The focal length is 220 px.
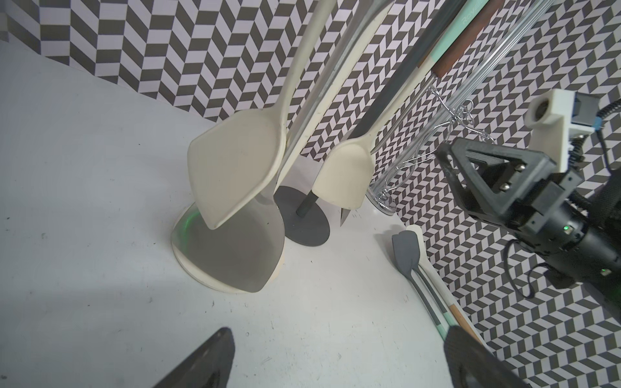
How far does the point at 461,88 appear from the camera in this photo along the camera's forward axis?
72.1 cm

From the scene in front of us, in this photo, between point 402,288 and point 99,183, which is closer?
point 99,183

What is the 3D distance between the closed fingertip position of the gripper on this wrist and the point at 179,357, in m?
0.17

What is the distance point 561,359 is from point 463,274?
0.882 feet

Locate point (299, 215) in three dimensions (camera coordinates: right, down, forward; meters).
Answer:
(-0.055, 0.013, 0.413)

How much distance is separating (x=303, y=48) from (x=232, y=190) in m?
0.11

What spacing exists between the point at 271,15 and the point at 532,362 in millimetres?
956

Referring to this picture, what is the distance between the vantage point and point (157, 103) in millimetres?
379

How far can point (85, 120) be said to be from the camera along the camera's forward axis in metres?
0.28

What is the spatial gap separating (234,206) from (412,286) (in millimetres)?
479

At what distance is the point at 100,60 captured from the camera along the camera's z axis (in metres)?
0.32

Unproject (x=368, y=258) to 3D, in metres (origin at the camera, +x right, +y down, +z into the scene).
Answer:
(0.086, 0.104, 0.479)

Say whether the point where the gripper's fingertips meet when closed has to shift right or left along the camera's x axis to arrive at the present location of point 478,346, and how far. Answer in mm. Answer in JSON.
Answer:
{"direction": "right", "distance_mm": 50}

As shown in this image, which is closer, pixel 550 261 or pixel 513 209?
pixel 513 209

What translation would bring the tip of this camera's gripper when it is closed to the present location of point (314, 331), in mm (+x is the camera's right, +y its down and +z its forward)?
(-20, 100, 188)

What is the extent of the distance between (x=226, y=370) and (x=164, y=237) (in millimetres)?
211

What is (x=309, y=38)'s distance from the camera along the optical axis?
5.63 inches

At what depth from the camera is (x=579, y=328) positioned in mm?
520

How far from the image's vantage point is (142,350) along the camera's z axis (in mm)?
176

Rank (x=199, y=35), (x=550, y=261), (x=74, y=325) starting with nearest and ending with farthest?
(x=74, y=325) → (x=550, y=261) → (x=199, y=35)

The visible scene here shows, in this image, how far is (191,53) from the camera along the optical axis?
0.36m

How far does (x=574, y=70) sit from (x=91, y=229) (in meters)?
1.00

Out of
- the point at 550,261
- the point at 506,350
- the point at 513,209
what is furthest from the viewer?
the point at 506,350

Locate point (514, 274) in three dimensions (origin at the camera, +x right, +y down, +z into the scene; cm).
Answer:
(51.4, 16.9, 61.0)

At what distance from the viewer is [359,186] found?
1.121ft

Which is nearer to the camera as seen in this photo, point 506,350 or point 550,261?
point 550,261

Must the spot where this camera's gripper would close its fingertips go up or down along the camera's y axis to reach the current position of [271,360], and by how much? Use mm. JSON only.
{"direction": "down", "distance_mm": 100}
